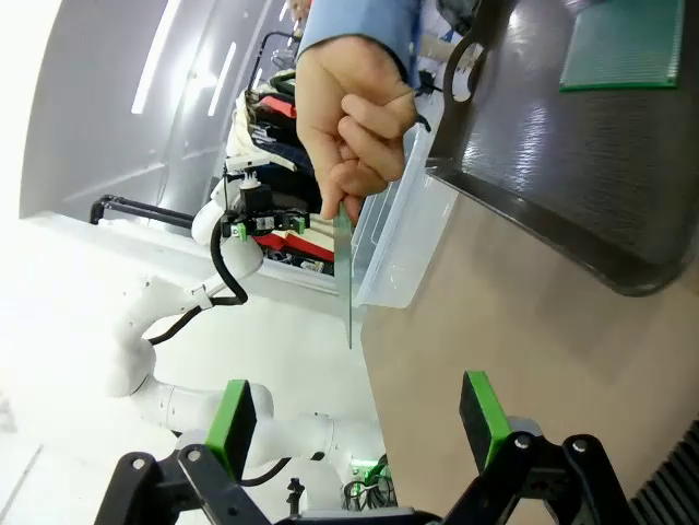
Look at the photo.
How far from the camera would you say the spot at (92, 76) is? about 186.2 cm
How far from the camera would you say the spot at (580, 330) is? about 29.2 cm
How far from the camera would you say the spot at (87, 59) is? about 172.9 cm
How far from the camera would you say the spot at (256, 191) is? about 67.4 cm
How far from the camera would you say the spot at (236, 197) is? about 72.0 cm
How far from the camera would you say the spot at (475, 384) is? about 12.3 cm
